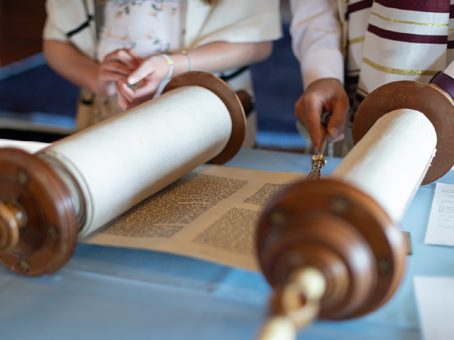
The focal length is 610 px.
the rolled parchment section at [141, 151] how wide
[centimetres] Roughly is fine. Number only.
13
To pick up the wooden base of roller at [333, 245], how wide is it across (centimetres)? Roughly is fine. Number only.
18
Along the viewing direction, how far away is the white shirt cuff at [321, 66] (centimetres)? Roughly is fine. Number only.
131
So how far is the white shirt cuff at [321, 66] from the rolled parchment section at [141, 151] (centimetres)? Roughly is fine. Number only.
56
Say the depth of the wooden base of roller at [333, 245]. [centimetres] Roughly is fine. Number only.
70
